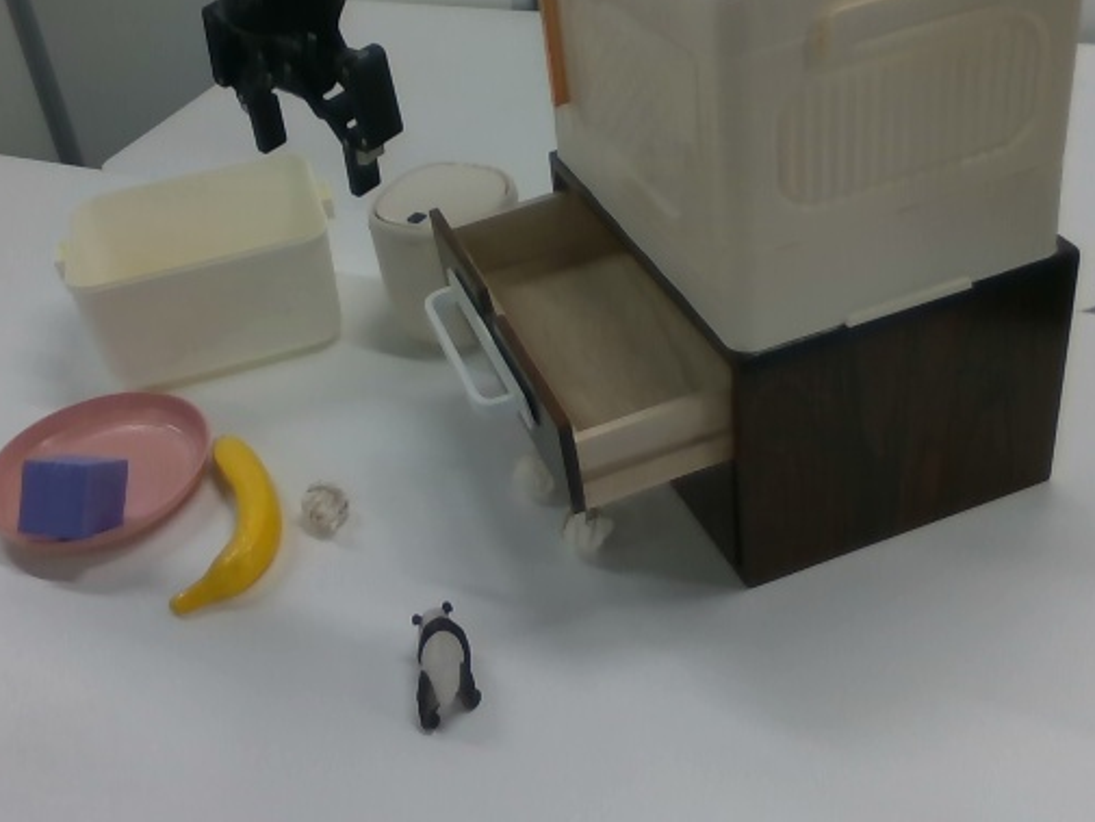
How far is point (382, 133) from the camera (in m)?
0.800
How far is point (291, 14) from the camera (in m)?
0.764
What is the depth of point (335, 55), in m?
0.785
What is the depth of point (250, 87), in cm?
84.4
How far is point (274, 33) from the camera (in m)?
0.770
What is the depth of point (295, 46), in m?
0.796
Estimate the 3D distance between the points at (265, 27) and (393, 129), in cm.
9.7
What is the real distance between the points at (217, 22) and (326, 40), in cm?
9.5
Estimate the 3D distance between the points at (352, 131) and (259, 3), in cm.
9.7
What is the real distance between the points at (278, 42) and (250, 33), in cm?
3.3
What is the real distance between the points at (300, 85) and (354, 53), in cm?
4.6
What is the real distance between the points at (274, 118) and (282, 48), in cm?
8.9
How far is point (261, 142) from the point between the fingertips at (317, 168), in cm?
4.6
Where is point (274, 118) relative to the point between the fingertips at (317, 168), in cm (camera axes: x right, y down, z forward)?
-3.1, -3.5, 1.4
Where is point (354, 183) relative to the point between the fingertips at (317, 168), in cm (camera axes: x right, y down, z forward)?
2.9, 1.4, -4.0
